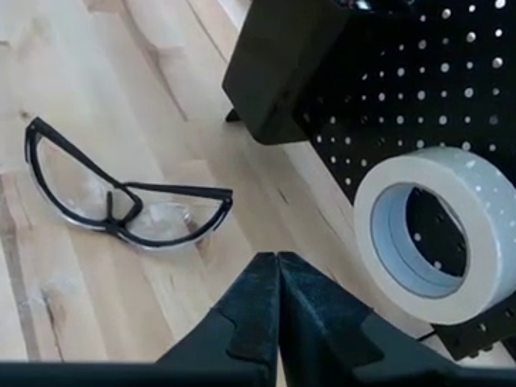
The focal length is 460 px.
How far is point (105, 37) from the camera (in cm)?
47.9
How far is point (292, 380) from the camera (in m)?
0.087
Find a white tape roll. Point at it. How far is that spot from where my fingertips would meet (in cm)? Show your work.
Where the fingertips would meet: at (278, 266), depth ~ 10.9 cm
White tape roll: at (439, 298), depth ~ 30.2 cm
Forward = object depth - fingertip depth = 30.2 - 10.9 = 19.3 cm
Right of the fingertips ~ 12.5 cm
Down from the fingertips ~ 5.4 cm
Distance = sqrt(forward**2 + right**2 + down**2) = sqrt(19.3**2 + 12.5**2 + 5.4**2) = 23.6 cm
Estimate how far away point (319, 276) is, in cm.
8.9
